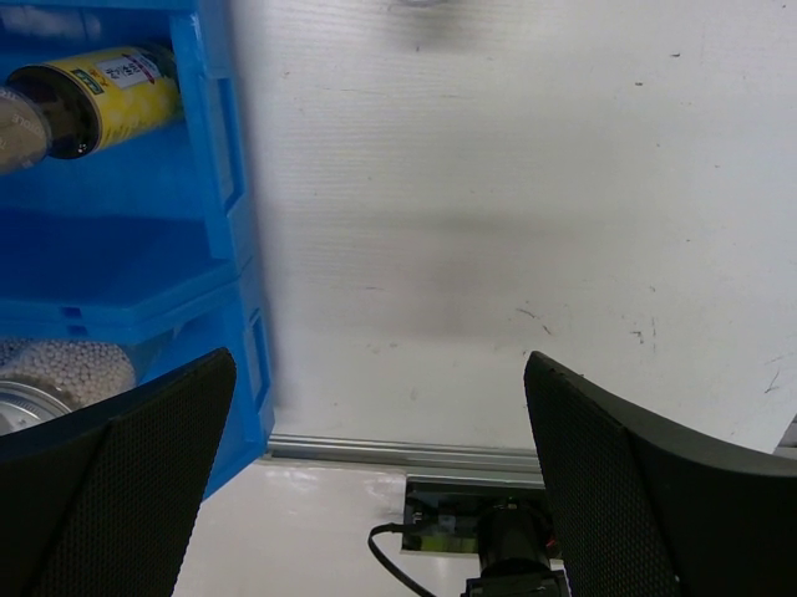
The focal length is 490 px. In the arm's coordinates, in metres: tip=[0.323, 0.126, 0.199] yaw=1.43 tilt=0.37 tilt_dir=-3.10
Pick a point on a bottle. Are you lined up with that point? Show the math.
Bottle: pixel (95, 100)
Spot straight below the gripper: (410, 184)
Error right in the picture: about -0.126 m
Error up in the picture: about 0.062 m
Picture right, in the arm's axes = (cos(yaw), sin(yaw)) = (cos(1.43), sin(1.43)) = (0.140, 0.990)
Picture up, in the arm's axes = (-sin(yaw), cos(yaw)) = (-0.990, 0.140)
Move = error right * picture right + error up * picture up = -0.126 * (0.140, 0.990) + 0.062 * (-0.990, 0.140) = (-0.079, -0.116) m
Goal = tip + move = (0.323, 0.126) + (-0.079, -0.116) = (0.244, 0.010) m
Distance to move = sqrt((-0.079)^2 + (-0.116)^2) = 0.140 m
Lined up (within 0.02 m)? 0.140 >= 0.02, so no
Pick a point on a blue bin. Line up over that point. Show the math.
Blue bin: pixel (128, 241)
Spot straight below the gripper: (410, 184)
Error right in the picture: about -0.173 m
Error up in the picture: about -0.029 m
Picture right, in the arm's axes = (cos(yaw), sin(yaw)) = (cos(1.43), sin(1.43)) = (0.140, 0.990)
Picture up, in the arm's axes = (-sin(yaw), cos(yaw)) = (-0.990, 0.140)
Move = error right * picture right + error up * picture up = -0.173 * (0.140, 0.990) + (-0.029) * (-0.990, 0.140) = (0.004, -0.175) m
Goal = tip + move = (0.323, 0.126) + (0.004, -0.175) = (0.327, -0.049) m
Distance to move = sqrt(0.004^2 + (-0.175)^2) = 0.175 m
Lined up already (within 0.02 m)? 0.175 >= 0.02, so no
